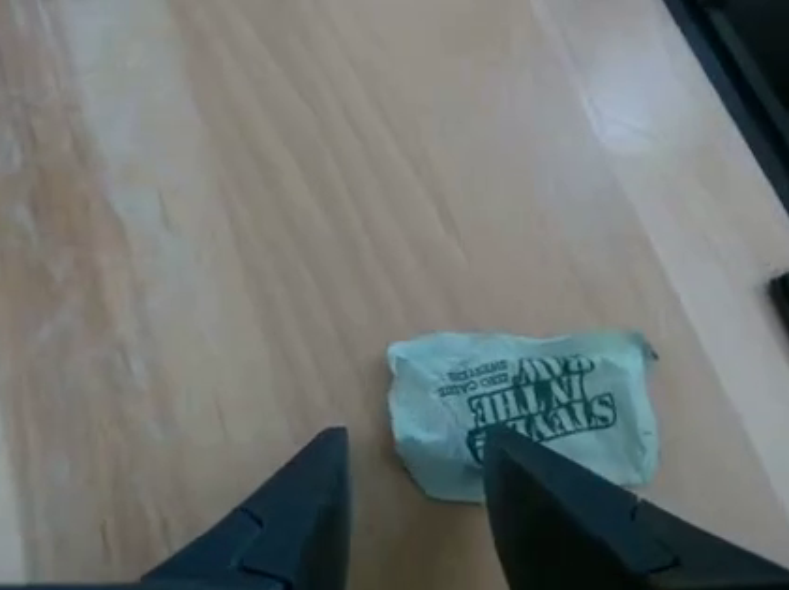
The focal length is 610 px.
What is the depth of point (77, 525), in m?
0.099
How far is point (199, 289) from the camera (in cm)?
11.6
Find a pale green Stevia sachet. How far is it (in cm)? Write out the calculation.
Location: (523, 413)
Opposite edges: (390, 417), (655, 417)
Size in pixels = 655 − 390 = 265 px
Real size ≈ 4.9 cm
Distance = focal length × real size / size in pixels = 610 × 4.9 / 265 = 11.3 cm
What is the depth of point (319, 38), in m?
0.141
